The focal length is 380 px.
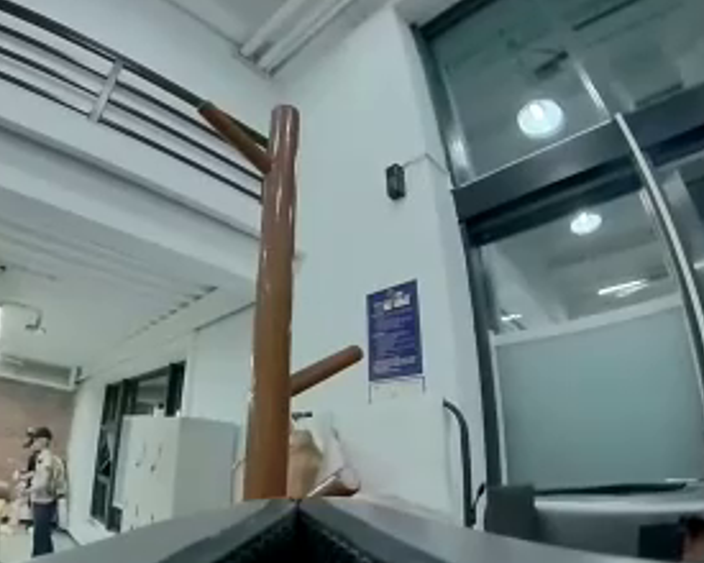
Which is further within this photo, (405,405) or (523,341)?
(523,341)

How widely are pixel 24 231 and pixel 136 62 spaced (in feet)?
4.614

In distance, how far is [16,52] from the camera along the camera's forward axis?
1594 mm

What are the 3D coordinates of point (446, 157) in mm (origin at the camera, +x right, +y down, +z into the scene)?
(591, -766, 2359)

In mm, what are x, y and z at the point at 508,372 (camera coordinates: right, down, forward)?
(775, 435, 1837)

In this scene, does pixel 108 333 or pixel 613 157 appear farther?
pixel 108 333

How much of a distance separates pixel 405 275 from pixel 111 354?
178.57 inches

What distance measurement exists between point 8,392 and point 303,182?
5827mm

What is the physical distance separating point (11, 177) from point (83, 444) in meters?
5.735

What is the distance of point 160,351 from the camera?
369.2 centimetres

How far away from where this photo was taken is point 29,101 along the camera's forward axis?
141.4cm

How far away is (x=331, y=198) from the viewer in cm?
251.4

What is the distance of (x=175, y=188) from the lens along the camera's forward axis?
1.938 metres

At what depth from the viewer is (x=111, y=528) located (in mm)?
4150

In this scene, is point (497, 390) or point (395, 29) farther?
point (395, 29)

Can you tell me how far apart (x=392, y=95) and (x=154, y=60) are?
179.4 cm

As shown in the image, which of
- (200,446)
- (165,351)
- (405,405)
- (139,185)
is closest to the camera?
(405,405)

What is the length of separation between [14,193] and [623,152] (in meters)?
2.786

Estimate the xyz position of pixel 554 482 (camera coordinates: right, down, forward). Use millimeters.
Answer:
(928, 872, 1530)

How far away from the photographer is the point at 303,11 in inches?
119.56

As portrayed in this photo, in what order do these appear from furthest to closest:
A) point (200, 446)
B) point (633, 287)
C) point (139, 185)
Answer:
point (200, 446)
point (139, 185)
point (633, 287)

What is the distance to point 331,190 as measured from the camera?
8.336 ft

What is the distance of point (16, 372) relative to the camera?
460.8 cm
